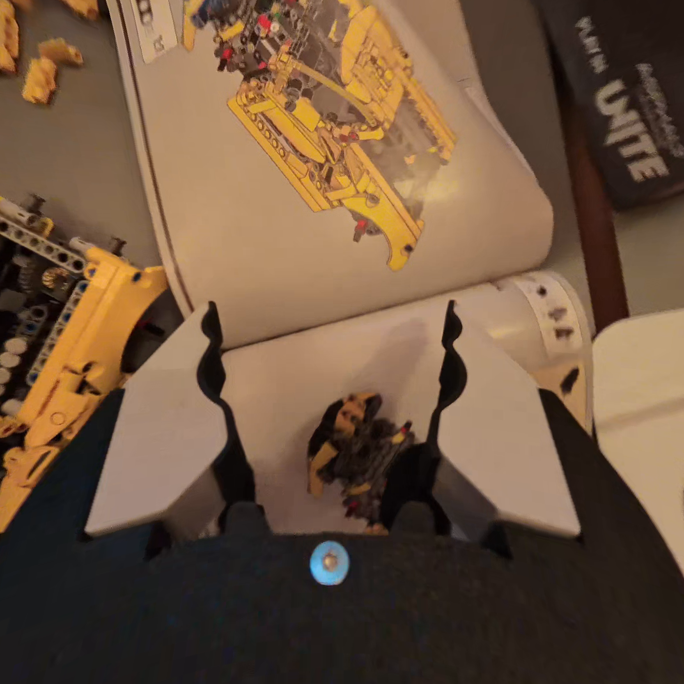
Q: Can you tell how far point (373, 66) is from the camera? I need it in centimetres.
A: I'd estimate 17.5 centimetres.
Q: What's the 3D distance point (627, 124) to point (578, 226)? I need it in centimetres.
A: 5.2 centimetres
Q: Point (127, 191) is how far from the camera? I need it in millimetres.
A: The depth is 196 millimetres.
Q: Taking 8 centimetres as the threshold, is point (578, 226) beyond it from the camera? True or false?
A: True
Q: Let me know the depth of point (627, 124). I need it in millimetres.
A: It's roughly 172 millimetres from the lens.
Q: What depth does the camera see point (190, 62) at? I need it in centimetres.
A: The depth is 17.2 centimetres.
